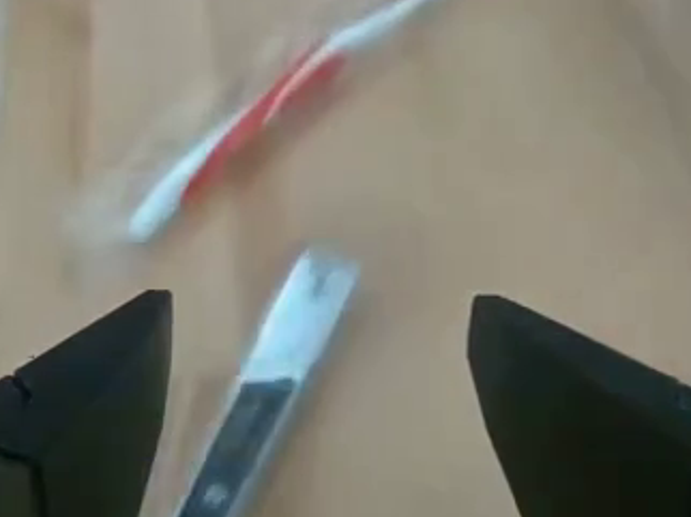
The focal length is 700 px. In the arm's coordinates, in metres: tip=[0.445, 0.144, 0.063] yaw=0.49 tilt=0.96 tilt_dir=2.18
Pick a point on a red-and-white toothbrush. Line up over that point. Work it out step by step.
Red-and-white toothbrush: at (307, 67)
Going straight down, the gripper lands at: (362, 433)
Gap right in the image: about -0.010 m
Gap up in the image: about 0.112 m
Image right, in the arm's axes = (cos(yaw), sin(yaw)) = (cos(0.49), sin(0.49)) = (0.882, 0.471)
Image up, in the arm's axes = (-sin(yaw), cos(yaw)) = (-0.471, 0.882)
Move = gap right * image right + gap up * image up = -0.010 * (0.882, 0.471) + 0.112 * (-0.471, 0.882) = (-0.062, 0.094) m
Target = tip + move = (0.445, 0.144) + (-0.062, 0.094) = (0.383, 0.238) m
Distance to move = sqrt((-0.062)^2 + 0.094^2) = 0.113 m
Lined up to begin with (within 0.02 m)? 0.113 >= 0.02, so no
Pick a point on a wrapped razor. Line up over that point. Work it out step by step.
Wrapped razor: at (256, 400)
Going straight down, the gripper lands at: (362, 433)
Gap right in the image: about -0.024 m
Gap up in the image: about 0.006 m
Image right, in the arm's axes = (cos(yaw), sin(yaw)) = (cos(0.49), sin(0.49)) = (0.882, 0.471)
Image up, in the arm's axes = (-sin(yaw), cos(yaw)) = (-0.471, 0.882)
Move = gap right * image right + gap up * image up = -0.024 * (0.882, 0.471) + 0.006 * (-0.471, 0.882) = (-0.024, -0.006) m
Target = tip + move = (0.445, 0.144) + (-0.024, -0.006) = (0.421, 0.138) m
Distance to move = sqrt((-0.024)^2 + (-0.006)^2) = 0.025 m
Lined up to begin with (within 0.02 m)? 0.025 >= 0.02, so no
